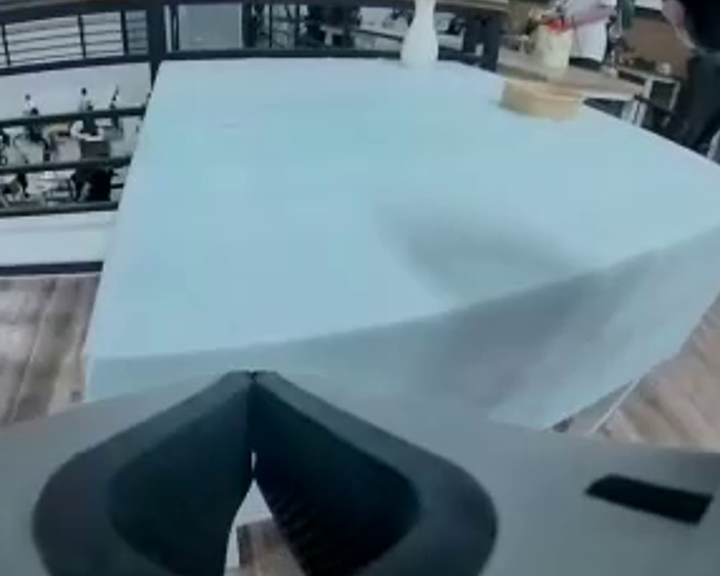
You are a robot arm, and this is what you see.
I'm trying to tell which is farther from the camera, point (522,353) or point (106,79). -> point (106,79)
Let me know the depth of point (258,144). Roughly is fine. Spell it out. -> forty-two centimetres
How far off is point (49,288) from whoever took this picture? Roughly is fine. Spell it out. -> one hundred seven centimetres
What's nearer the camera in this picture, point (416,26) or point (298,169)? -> point (298,169)
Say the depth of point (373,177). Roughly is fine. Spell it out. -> thirty-nine centimetres
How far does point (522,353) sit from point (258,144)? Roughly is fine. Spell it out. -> thirty-five centimetres
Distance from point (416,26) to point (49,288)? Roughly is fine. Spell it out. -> one hundred forty-nine centimetres
